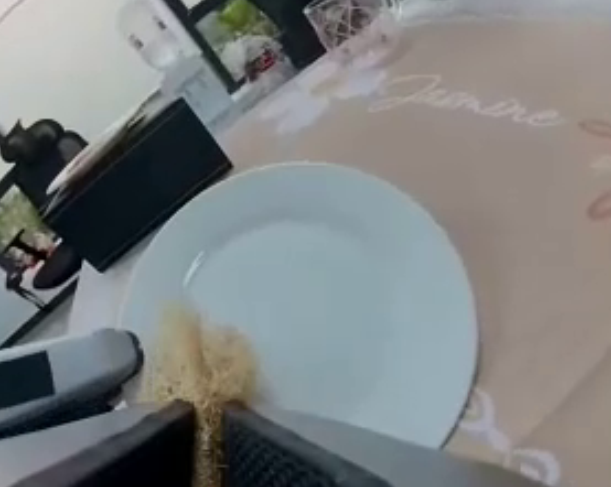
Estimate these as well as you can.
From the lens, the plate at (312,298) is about 14.3cm away.
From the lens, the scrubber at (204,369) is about 10.4cm away.
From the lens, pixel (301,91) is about 41.7cm away.
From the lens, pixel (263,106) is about 44.9cm away.
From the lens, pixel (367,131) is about 27.2cm away.
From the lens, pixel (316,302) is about 14.2cm away.
